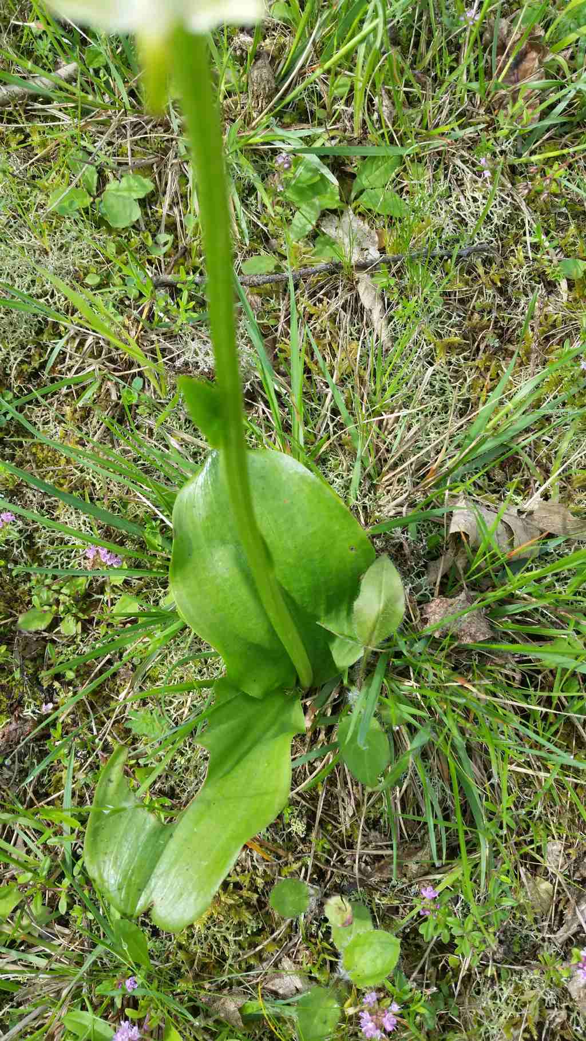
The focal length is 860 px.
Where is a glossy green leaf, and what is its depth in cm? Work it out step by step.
Location: (297, 560)
Edge pixels: (259, 452), (272, 689)
Size in pixels = sqrt((272 - 259)^2 + (689 - 452)^2) = 237 px
True size: about 10.1 cm
Depth = focal length * true size / size in pixels = 860 * 10.1 / 237 = 36.6 cm
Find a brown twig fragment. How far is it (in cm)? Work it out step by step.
Location: (334, 267)
Edge pixels: (156, 286), (494, 249)
Size in pixels = sqrt((494 - 156)^2 + (286 - 249)^2) = 340 px
True size: about 18.8 cm
Depth = focal length * true size / size in pixels = 860 * 18.8 / 340 = 47.6 cm
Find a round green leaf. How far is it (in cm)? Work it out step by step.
Location: (364, 756)
Edge pixels: (349, 715), (376, 783)
Size in pixels = sqrt((376 - 349)^2 + (783 - 715)^2) = 73 px
True size: about 3.2 cm
Depth = focal length * true size / size in pixels = 860 * 3.2 / 73 = 37.7 cm
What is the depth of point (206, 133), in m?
0.193
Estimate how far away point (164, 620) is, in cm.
41.9
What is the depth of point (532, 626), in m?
0.414
